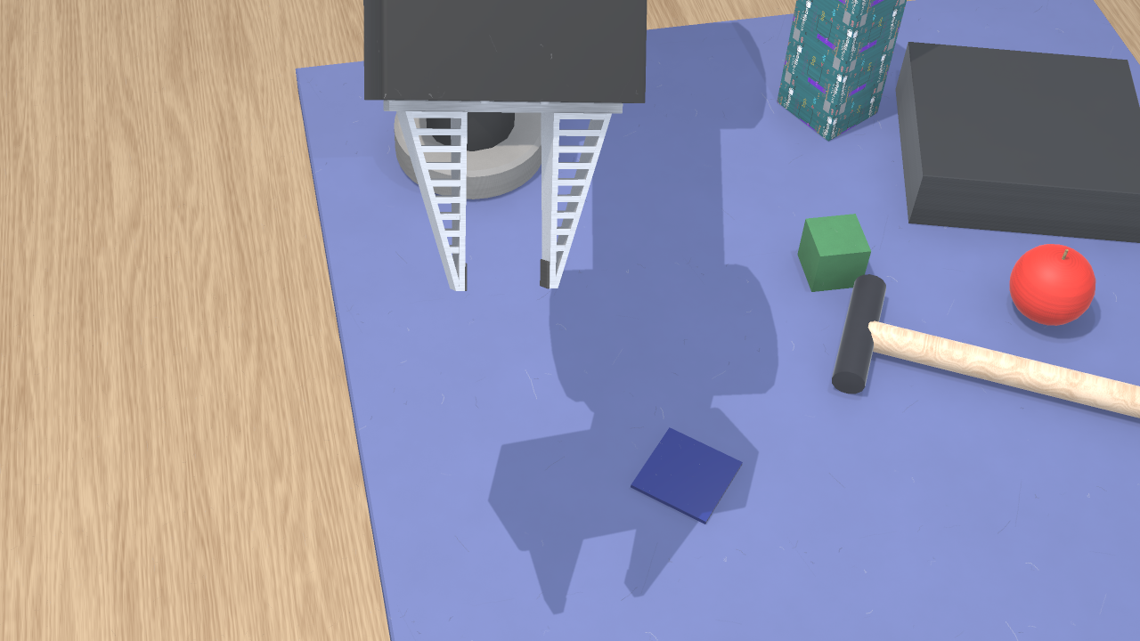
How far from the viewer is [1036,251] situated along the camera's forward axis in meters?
1.253

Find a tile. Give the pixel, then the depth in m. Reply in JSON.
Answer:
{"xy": [687, 475], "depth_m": 1.156}

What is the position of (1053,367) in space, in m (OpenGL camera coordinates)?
(0.386, -0.037, -1.214)

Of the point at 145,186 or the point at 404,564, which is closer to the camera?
the point at 404,564

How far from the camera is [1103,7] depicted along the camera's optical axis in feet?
8.986

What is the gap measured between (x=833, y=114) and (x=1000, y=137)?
0.493 feet

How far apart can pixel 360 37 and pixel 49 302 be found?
72.8cm

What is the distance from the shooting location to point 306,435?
2.044 m

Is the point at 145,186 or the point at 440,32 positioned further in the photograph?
the point at 145,186

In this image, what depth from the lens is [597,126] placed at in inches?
33.81

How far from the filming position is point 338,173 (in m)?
1.359

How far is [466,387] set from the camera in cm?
120.7

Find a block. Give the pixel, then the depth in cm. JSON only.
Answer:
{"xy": [833, 252], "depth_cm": 126.0}

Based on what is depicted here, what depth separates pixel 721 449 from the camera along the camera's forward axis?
1.178 metres

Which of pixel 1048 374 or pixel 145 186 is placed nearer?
pixel 1048 374

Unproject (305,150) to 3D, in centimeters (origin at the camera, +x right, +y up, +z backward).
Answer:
(-41.8, 26.8, -240.4)

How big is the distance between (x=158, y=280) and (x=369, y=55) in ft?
4.840

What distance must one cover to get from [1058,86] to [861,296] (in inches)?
12.27

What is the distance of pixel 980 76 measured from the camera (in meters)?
1.393
